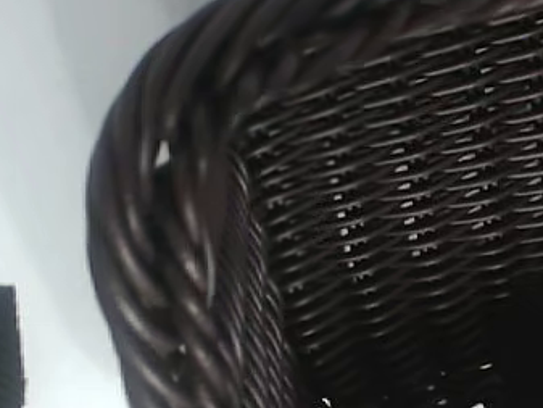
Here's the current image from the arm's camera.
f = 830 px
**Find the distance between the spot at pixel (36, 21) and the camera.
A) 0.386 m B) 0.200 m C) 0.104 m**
B

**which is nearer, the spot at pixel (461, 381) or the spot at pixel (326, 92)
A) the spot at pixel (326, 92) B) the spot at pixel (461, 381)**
A

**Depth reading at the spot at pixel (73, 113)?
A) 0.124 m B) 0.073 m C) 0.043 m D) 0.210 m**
D

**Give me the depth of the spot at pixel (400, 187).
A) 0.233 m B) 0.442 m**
A

